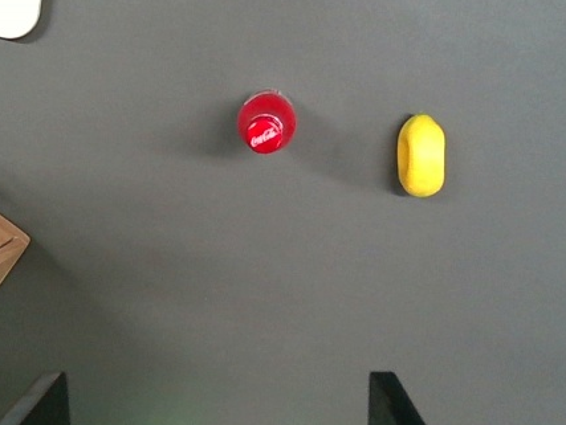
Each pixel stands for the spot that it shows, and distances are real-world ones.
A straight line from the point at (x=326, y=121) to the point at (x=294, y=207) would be 102 mm long.
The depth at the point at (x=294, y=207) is 580 mm.
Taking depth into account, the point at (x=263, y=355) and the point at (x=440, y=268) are 236 mm apart.
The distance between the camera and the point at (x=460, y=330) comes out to 627 mm.
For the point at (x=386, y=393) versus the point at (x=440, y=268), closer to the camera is the point at (x=386, y=393).
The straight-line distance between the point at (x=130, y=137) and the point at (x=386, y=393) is 484 mm.
